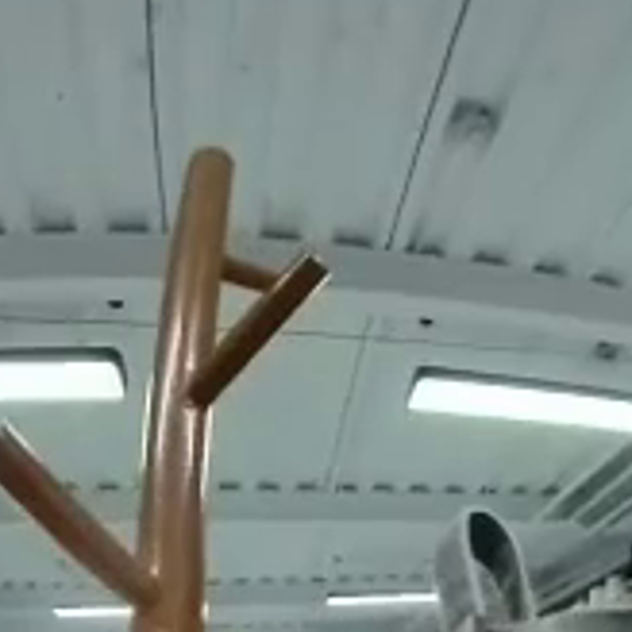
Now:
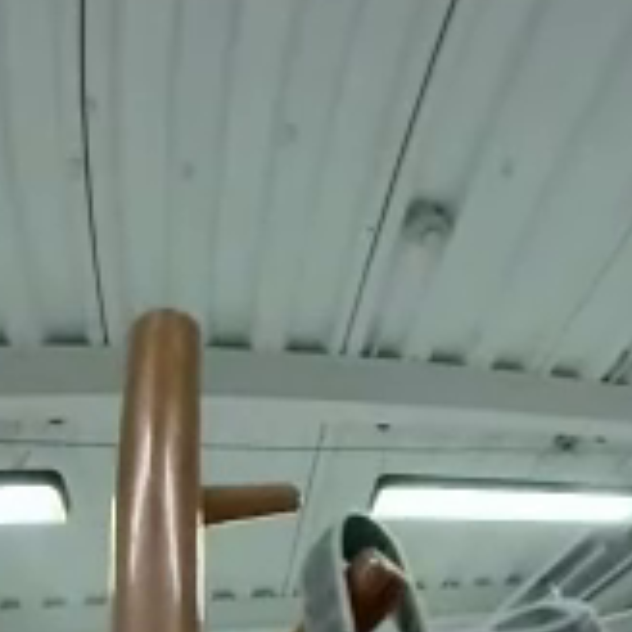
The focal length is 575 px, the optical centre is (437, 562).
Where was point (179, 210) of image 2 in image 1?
[236, 107]
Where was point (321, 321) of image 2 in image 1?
[368, 216]
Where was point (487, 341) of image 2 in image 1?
[529, 243]
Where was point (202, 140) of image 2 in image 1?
[258, 42]
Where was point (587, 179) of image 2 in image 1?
[630, 88]
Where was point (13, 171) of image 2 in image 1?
[82, 70]
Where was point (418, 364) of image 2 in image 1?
[461, 262]
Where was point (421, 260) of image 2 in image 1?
[466, 160]
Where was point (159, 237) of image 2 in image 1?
[217, 132]
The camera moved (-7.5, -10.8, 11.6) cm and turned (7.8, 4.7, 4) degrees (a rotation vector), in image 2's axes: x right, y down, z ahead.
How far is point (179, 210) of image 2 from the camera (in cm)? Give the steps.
In image 1: (236, 107)
Lens distortion: too large to triangulate
Depth ≈ 120.8 cm
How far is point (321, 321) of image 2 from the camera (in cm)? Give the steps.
In image 1: (368, 216)
Lens distortion: too large to triangulate
Depth ≈ 163.9 cm
